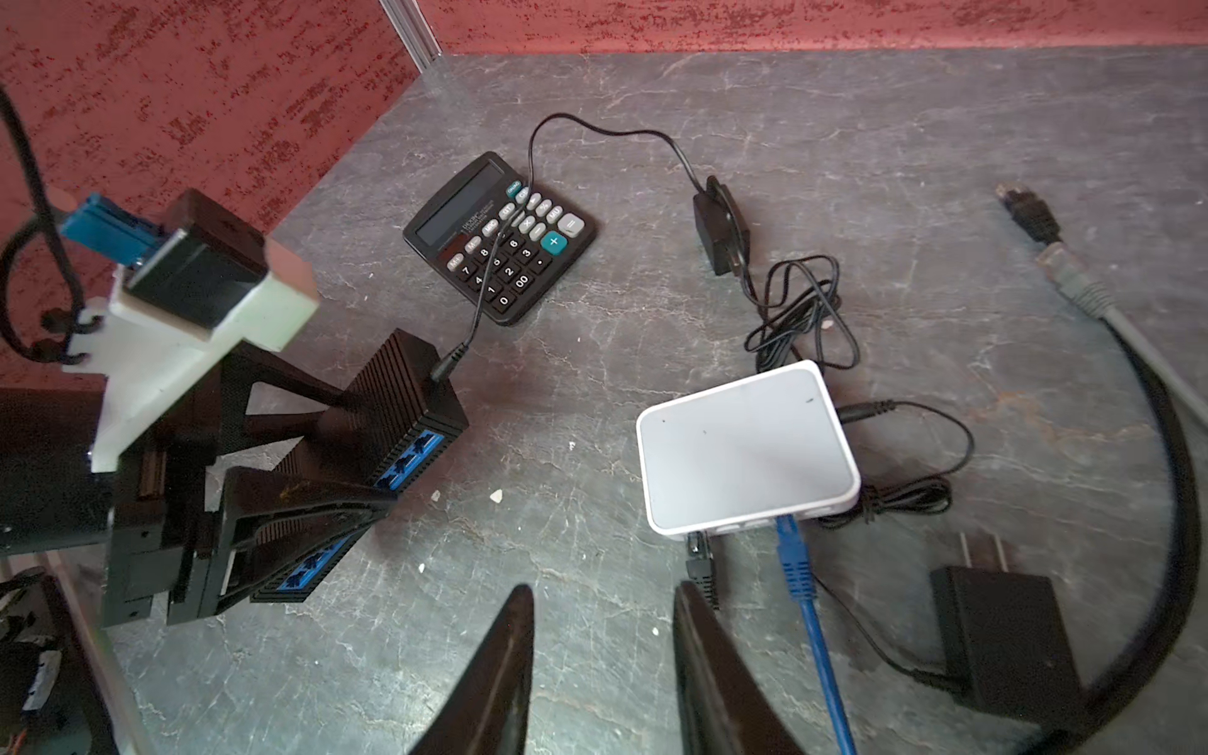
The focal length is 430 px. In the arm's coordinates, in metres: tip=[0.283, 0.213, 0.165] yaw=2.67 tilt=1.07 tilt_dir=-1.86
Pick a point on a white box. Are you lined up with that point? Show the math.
White box: at (744, 450)
Going straight down, the gripper lands at: (684, 637)
Offset right in the image ≈ 0.044 m
Offset up in the image ≈ 0.076 m
Image right, in the arm's axes = (cos(yaw), sin(yaw)) = (cos(2.67), sin(2.67)) = (-0.891, 0.454)
Image up, in the arm's axes = (-sin(yaw), cos(yaw)) = (-0.454, -0.891)
Move = offset right × image right + offset up × image up = 0.044 × (-0.891, 0.454) + 0.076 × (-0.454, -0.891) = (-0.074, -0.048) m
Target = tip + move = (0.283, 0.213) + (-0.074, -0.048) = (0.209, 0.165) m
Length of the move = √((-0.074)² + (-0.048)²) = 0.088 m
Lined up (within 0.02 m)? 0.088 ≥ 0.02, so no
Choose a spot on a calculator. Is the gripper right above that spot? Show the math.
Calculator: at (497, 241)
Going straight down, the gripper lands at: (684, 637)
Offset right in the image ≈ -0.126 m
Offset up in the image ≈ 0.283 m
Image right, in the arm's axes = (cos(yaw), sin(yaw)) = (cos(2.67), sin(2.67)) = (-0.891, 0.454)
Image up, in the arm's axes = (-sin(yaw), cos(yaw)) = (-0.454, -0.891)
Move = offset right × image right + offset up × image up = -0.126 × (-0.891, 0.454) + 0.283 × (-0.454, -0.891) = (-0.016, -0.309) m
Target = tip + move = (0.283, 0.213) + (-0.016, -0.309) = (0.267, -0.096) m
Length of the move = √((-0.016)² + (-0.309)²) = 0.309 m
Lined up (within 0.02 m)? 0.309 ≥ 0.02, so no
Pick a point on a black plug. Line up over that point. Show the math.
Black plug: at (699, 562)
Going straight down, the gripper lands at: (684, 637)
Offset right in the image ≈ 0.014 m
Offset up in the image ≈ 0.031 m
Image right, in the arm's axes = (cos(yaw), sin(yaw)) = (cos(2.67), sin(2.67)) = (-0.891, 0.454)
Image up, in the arm's axes = (-sin(yaw), cos(yaw)) = (-0.454, -0.891)
Move = offset right × image right + offset up × image up = 0.014 × (-0.891, 0.454) + 0.031 × (-0.454, -0.891) = (-0.027, -0.021) m
Target = tip + move = (0.283, 0.213) + (-0.027, -0.021) = (0.256, 0.192) m
Length of the move = √((-0.027)² + (-0.021)²) = 0.034 m
Lined up to begin with (within 0.02 m)? 0.034 ≥ 0.02, so no
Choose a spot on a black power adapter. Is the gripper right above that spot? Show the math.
Black power adapter: at (1007, 640)
Going straight down, the gripper lands at: (684, 637)
Offset right in the image ≈ 0.127 m
Offset up in the image ≈ -0.003 m
Image right, in the arm's axes = (cos(yaw), sin(yaw)) = (cos(2.67), sin(2.67)) = (-0.891, 0.454)
Image up, in the arm's axes = (-sin(yaw), cos(yaw)) = (-0.454, -0.891)
Move = offset right × image right + offset up × image up = 0.127 × (-0.891, 0.454) + (-0.003) × (-0.454, -0.891) = (-0.112, 0.060) m
Target = tip + move = (0.283, 0.213) + (-0.112, 0.060) = (0.171, 0.273) m
Length of the move = √((-0.112)² + 0.060²) = 0.127 m
Lined up (within 0.02 m)? 0.127 ≥ 0.02, so no
